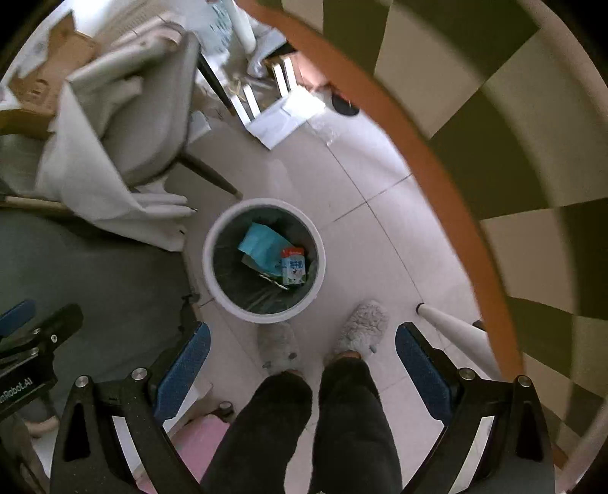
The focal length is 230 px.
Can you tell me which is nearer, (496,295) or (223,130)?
(496,295)

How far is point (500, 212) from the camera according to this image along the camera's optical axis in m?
0.11

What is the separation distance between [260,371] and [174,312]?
1.132 ft

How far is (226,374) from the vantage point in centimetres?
73.4

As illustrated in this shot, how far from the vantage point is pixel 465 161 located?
120mm

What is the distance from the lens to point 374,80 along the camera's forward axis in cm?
14.9

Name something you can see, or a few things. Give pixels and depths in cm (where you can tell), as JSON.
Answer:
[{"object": "orange-edged checkered table", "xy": [532, 152]}, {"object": "bin", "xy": [228, 296], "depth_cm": 47.7}]

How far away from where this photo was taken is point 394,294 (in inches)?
27.40

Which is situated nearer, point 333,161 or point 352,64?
point 352,64

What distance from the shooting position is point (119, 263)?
0.45m

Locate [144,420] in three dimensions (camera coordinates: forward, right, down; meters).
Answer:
(0.048, -0.049, 0.051)

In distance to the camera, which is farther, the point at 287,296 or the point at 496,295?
the point at 287,296

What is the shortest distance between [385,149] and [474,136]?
68.4cm

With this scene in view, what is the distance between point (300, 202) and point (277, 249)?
0.729 ft

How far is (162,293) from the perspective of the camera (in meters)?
0.59

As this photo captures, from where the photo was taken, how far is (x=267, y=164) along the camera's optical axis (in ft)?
2.36

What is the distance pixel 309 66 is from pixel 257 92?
22.0 centimetres

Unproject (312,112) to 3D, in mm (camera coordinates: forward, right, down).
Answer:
(694, 41, -494)
